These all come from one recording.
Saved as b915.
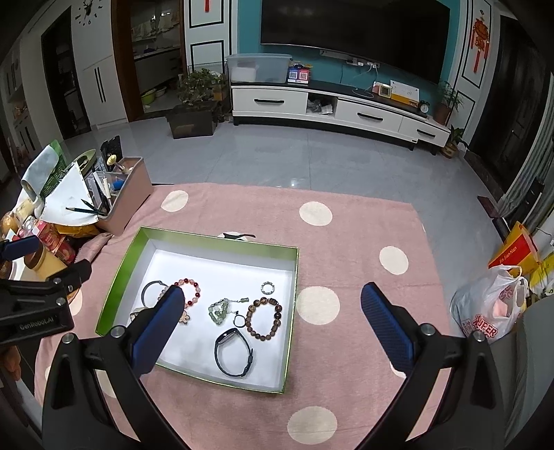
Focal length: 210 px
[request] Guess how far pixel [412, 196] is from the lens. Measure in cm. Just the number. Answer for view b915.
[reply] 122.5
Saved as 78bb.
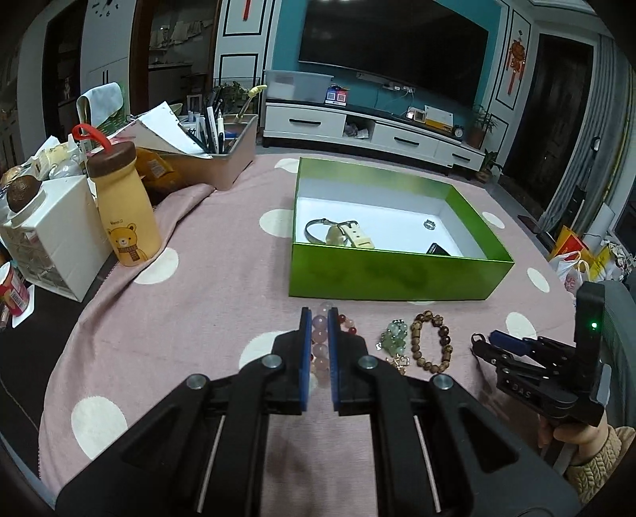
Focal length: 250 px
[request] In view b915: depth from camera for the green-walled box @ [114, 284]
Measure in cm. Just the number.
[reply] 25.4
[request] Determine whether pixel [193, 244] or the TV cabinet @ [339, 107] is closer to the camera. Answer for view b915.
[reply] pixel [193, 244]
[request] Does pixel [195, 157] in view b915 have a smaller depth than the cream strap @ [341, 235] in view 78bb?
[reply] No
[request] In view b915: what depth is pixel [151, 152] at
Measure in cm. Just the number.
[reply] 144.1
